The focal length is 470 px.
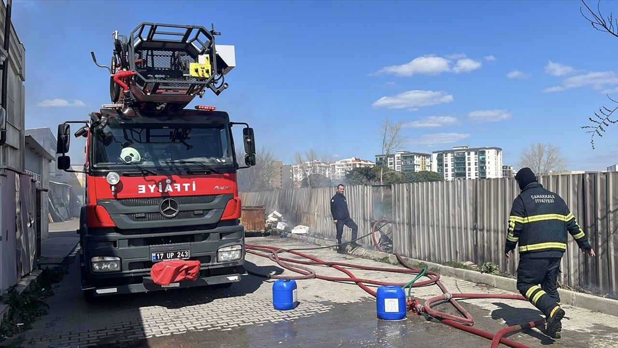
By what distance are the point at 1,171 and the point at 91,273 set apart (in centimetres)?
189

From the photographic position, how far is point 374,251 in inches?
481

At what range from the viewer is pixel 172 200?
6.86m

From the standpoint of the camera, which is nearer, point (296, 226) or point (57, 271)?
point (57, 271)

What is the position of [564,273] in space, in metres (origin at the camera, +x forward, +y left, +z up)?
(7.33, -4.01, -1.56)

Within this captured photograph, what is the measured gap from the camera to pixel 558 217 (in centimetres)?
535

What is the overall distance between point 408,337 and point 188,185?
148 inches

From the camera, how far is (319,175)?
59.2 meters

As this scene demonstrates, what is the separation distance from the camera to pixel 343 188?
45.2 feet

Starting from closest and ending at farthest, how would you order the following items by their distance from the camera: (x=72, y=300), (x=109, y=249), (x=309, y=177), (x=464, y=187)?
(x=109, y=249)
(x=72, y=300)
(x=464, y=187)
(x=309, y=177)

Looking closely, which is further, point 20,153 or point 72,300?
point 20,153

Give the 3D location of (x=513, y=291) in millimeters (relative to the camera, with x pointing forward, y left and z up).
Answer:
(7652, -3360, -1920)

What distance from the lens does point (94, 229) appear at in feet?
21.6

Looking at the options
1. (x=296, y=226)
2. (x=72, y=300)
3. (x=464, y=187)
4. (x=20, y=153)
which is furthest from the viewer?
(x=296, y=226)

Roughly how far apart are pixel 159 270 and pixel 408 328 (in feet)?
11.4

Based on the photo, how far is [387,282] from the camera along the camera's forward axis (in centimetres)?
862

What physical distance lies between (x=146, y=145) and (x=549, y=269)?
5676 mm

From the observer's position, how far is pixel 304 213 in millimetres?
19406

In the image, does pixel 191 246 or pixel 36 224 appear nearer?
pixel 191 246

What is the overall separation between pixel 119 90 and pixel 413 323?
226 inches

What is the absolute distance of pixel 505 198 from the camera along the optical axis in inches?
332

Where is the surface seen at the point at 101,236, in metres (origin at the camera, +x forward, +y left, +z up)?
(6.53, 2.91, -0.87)

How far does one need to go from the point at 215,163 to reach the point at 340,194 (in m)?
6.73
